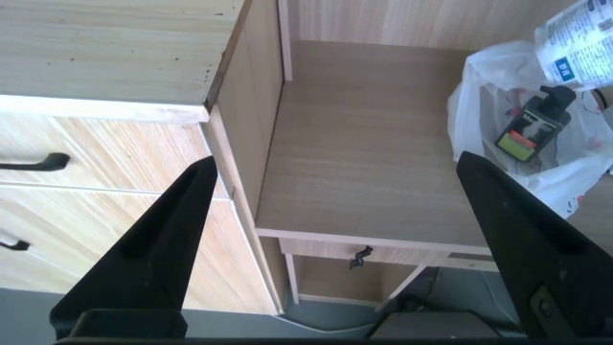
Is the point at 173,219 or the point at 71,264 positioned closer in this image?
the point at 173,219

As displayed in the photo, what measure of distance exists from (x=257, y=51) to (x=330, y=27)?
0.343 meters

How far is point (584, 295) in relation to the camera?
73mm

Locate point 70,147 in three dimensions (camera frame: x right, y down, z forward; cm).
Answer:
(-22.6, -3.2, 30.7)

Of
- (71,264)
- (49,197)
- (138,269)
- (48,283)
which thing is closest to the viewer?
(138,269)

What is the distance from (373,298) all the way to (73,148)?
884mm

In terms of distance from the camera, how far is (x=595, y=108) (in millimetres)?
484

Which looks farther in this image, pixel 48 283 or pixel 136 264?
pixel 48 283

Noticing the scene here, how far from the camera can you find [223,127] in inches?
11.40

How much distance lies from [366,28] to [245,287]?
61.8 centimetres

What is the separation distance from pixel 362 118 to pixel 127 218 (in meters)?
0.410

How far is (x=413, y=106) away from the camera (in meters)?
0.597

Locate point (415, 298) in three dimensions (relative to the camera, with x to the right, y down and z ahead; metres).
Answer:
(0.363, 0.389, 1.051)

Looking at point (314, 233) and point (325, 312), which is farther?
point (325, 312)

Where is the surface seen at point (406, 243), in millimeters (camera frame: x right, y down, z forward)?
(145, 91, 457)

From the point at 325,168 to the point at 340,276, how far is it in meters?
0.584

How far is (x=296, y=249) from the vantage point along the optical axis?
0.560m

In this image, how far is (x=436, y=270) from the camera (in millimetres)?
1098

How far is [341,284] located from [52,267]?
0.752m

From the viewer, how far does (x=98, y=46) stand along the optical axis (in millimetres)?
286

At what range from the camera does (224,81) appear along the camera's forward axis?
0.280 m

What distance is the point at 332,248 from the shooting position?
533 mm

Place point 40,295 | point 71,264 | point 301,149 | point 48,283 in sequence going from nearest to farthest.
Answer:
1. point 301,149
2. point 71,264
3. point 48,283
4. point 40,295
